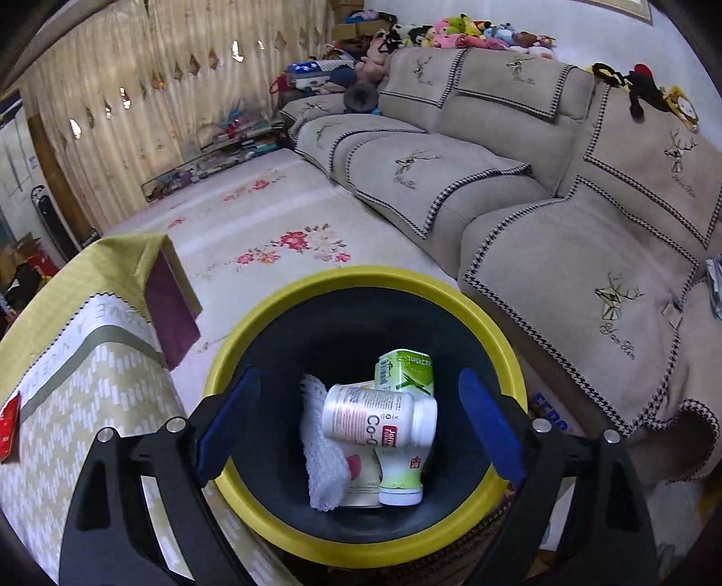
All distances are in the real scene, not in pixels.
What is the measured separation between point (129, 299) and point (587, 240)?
942 millimetres

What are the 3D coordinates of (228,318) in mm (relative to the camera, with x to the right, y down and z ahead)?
(-434, 76, 856)

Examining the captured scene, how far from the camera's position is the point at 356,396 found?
0.750ft

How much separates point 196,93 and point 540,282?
281.6 cm

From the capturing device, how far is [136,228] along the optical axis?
152.3 cm

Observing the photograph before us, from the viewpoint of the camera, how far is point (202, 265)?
107.0 centimetres

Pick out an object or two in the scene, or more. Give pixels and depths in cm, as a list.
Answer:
- yellow-rimmed bin [316, 288]: 24.5 cm
- green carton [405, 372]: 25.0 cm
- white plastic bottle [378, 418]: 21.4 cm

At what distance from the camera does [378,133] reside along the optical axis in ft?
3.941

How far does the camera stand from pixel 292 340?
0.255 metres

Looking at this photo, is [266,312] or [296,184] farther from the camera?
[296,184]

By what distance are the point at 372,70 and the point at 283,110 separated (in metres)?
0.727

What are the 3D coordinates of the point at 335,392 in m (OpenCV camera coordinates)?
(-0.019, 0.084, 0.230)

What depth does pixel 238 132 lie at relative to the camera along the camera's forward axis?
1.953 m

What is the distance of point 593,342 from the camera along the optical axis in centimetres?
42.4

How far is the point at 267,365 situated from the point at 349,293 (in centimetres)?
10.1

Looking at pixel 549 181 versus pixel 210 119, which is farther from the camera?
pixel 210 119

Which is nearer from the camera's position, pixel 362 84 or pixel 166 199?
pixel 362 84

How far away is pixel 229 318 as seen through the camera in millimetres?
853
